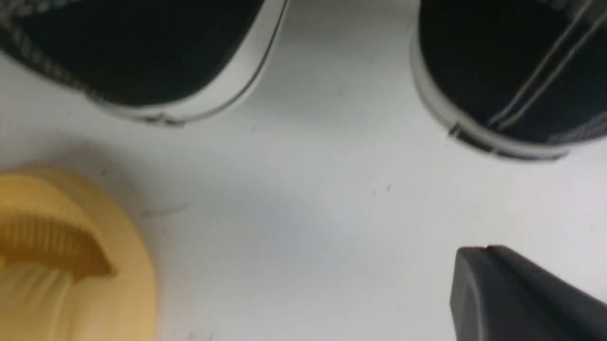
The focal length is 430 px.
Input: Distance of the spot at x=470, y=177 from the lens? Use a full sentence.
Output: The camera is separated from the spot at x=470, y=177 by 20.8 centimetres.
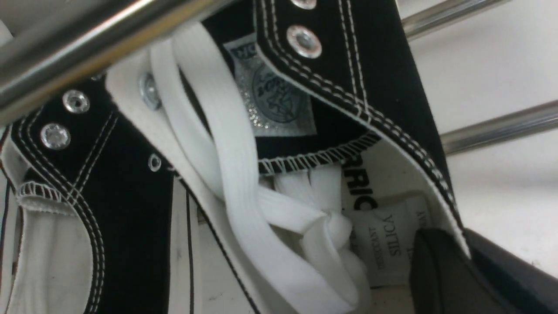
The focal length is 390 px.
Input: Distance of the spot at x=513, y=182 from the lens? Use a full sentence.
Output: The camera is separated from the spot at x=513, y=182 by 22.0 centimetres.
